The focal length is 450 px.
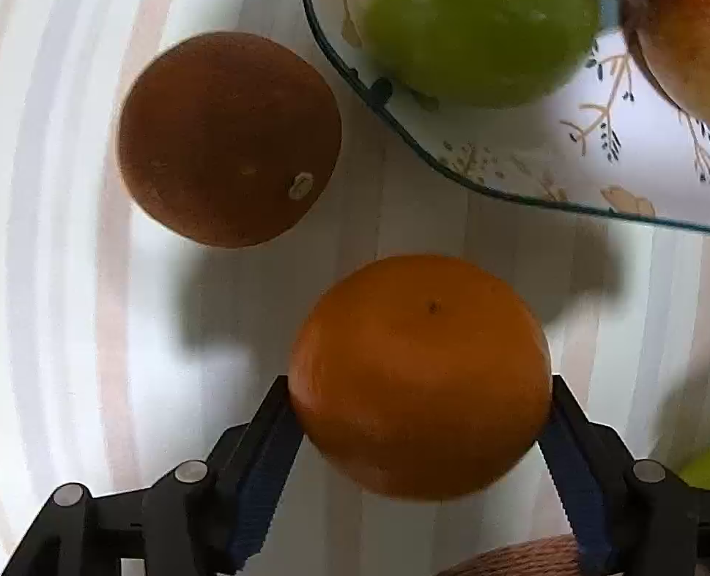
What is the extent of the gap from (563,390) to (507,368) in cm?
2.5

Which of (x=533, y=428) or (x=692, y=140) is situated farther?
(x=692, y=140)

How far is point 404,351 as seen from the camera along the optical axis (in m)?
0.087

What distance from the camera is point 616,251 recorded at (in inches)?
5.58

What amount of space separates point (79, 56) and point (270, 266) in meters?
0.111

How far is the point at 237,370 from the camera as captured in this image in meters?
0.143

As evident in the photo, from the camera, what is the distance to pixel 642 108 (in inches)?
5.06

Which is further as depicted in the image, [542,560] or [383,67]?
[542,560]

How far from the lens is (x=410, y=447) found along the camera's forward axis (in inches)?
3.36

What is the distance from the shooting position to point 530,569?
0.514 feet

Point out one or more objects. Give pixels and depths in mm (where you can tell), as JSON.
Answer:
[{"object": "green apple", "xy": [476, 6], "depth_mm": 81}, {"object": "orange tangerine", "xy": [420, 375], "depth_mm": 85}, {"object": "floral plate", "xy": [706, 163], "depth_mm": 131}, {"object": "striped cloth", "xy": [46, 133], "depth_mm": 131}, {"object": "dark brown fruit", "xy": [228, 139]}]

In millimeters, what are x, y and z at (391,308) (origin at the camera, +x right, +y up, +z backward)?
(7, -4, -91)

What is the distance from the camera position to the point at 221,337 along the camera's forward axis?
14.2cm

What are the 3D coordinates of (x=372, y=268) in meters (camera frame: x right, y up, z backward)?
(0.004, 0.004, -0.101)

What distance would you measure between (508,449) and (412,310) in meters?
0.036

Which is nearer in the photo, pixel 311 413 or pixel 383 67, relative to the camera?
pixel 311 413

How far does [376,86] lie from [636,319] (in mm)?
125

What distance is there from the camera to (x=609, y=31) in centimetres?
12.5
